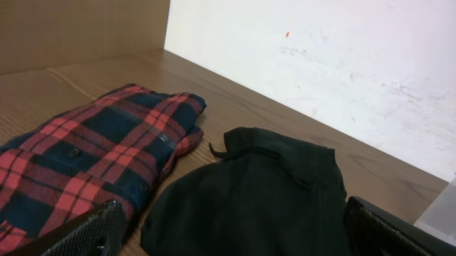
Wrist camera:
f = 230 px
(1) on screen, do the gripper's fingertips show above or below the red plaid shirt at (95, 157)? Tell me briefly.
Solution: In the 2D image, the gripper's fingertips are below the red plaid shirt at (95, 157).
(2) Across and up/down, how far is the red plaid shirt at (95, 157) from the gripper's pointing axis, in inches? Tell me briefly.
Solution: Shift 5.4 inches left and 2.3 inches down.
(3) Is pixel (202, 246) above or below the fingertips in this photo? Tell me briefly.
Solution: In the photo, pixel (202, 246) is below the fingertips.
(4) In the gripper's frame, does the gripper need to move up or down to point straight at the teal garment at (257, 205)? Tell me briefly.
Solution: You'd move down.
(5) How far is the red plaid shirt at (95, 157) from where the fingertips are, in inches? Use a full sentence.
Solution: The gap from the gripper tips to the red plaid shirt at (95, 157) is around 7.8 inches.
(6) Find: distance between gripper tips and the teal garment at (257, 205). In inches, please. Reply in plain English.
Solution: Distance from the fingertips to the teal garment at (257, 205): 6.5 inches.
